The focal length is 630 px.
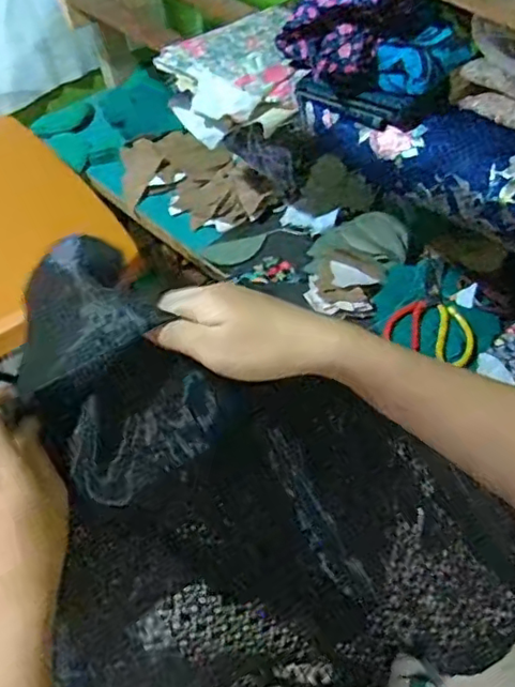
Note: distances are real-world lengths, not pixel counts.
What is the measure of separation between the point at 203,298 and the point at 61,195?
0.660m

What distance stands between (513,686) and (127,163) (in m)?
1.182

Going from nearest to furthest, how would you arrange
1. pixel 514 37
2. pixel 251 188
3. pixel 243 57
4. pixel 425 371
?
pixel 425 371 < pixel 514 37 < pixel 243 57 < pixel 251 188

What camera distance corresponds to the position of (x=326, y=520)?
2.326ft

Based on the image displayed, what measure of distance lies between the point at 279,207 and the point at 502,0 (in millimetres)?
549

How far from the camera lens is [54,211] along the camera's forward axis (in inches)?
37.25

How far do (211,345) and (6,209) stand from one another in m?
0.682

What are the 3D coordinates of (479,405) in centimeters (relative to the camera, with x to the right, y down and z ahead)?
(13.3, 3.7, 36.7)

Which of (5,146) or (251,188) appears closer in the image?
(5,146)

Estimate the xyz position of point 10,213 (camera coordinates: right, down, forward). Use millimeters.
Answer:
(-354, -189, 931)

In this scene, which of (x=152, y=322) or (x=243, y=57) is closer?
(x=152, y=322)

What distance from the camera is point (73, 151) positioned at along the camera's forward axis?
1.186 m

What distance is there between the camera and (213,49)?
88.4cm

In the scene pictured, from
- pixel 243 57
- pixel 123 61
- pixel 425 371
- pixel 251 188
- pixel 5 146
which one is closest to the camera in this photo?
pixel 425 371

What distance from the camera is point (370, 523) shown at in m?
0.701

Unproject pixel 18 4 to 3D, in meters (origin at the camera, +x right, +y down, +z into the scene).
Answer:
(-0.420, -0.600, 1.129)

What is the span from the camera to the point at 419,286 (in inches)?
36.28

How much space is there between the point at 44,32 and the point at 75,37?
0.188 feet

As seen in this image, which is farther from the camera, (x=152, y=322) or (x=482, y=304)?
(x=482, y=304)

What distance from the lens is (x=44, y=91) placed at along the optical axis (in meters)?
1.254

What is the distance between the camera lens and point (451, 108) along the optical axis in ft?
2.179

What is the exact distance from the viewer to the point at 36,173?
968mm

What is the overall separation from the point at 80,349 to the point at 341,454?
1.289 ft
